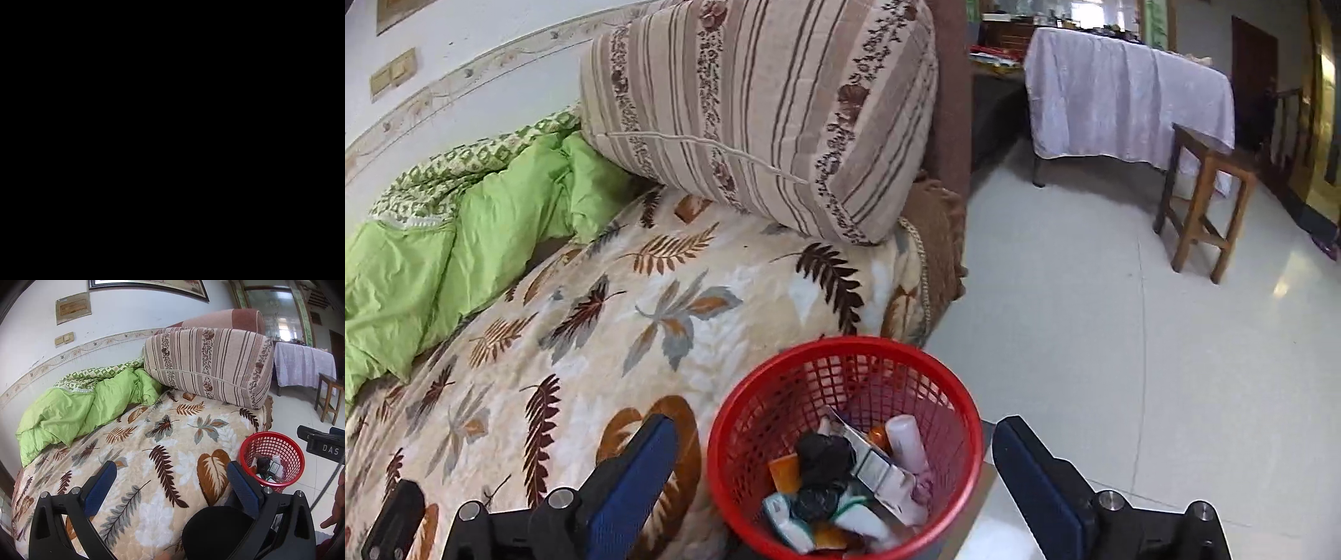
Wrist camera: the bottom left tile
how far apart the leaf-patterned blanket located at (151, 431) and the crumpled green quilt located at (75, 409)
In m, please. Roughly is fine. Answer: 0.47 m.
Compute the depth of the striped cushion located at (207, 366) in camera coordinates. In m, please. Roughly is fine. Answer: 0.56 m.
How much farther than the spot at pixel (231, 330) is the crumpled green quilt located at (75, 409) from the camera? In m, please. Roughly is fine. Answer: 0.20 m.
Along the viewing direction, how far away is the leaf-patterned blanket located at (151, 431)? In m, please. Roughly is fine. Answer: 0.53 m.
